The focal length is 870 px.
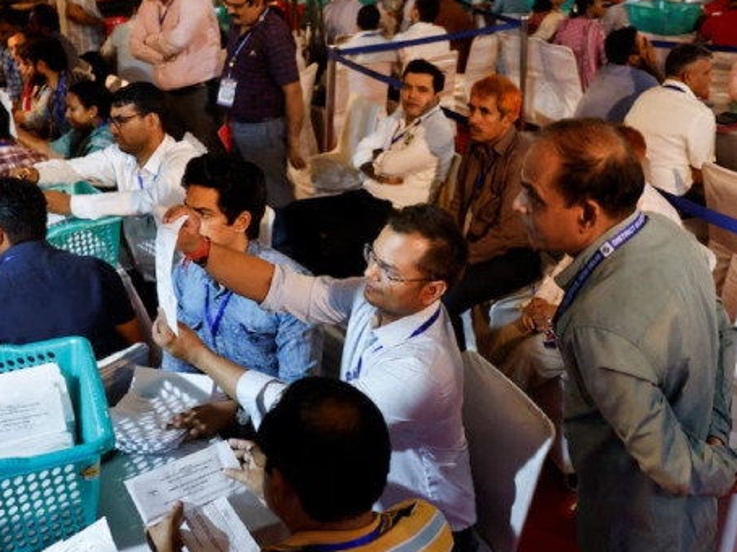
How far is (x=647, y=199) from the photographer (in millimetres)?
2896

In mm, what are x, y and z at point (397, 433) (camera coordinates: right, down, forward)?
(62, 335, 1856)

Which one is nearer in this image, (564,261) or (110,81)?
(564,261)

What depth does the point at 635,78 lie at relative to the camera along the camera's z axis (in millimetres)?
5288

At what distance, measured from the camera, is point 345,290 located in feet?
7.31

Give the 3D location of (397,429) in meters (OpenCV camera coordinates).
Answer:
(0.06, 0.33, 1.85)

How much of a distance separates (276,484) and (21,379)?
0.84 meters

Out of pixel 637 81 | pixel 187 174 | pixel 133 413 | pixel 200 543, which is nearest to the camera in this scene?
pixel 200 543

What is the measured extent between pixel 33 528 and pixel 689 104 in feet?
11.5

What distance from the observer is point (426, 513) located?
4.53ft

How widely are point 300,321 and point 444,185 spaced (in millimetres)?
2086

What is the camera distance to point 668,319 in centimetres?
151

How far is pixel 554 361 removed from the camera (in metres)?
2.82

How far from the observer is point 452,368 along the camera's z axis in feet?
6.22

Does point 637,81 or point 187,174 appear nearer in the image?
point 187,174

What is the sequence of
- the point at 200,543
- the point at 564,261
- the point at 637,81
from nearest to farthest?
the point at 200,543, the point at 564,261, the point at 637,81

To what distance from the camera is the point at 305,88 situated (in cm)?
544

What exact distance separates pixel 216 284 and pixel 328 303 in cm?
36

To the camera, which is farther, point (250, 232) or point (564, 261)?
point (564, 261)

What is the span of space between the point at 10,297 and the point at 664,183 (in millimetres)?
3037

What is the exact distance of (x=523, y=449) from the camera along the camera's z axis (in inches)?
74.8

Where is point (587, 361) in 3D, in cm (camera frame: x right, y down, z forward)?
(38, 15, 152)

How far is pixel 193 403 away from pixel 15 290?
0.66 m
